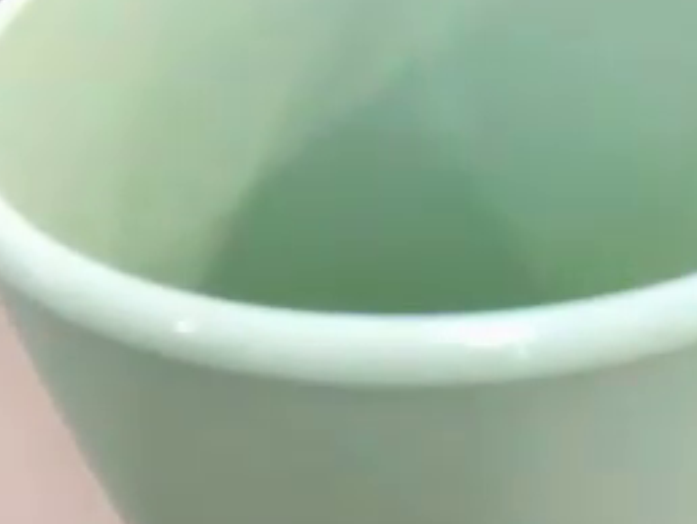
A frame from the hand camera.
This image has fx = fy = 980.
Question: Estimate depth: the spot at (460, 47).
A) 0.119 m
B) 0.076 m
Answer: A

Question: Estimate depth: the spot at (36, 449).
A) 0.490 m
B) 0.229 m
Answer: A

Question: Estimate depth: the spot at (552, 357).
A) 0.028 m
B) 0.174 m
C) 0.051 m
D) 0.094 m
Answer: C

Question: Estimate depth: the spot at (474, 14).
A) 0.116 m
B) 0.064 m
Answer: A

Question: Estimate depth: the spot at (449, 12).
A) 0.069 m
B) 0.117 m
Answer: B

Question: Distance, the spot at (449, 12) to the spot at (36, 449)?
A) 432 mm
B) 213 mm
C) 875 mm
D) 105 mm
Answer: A

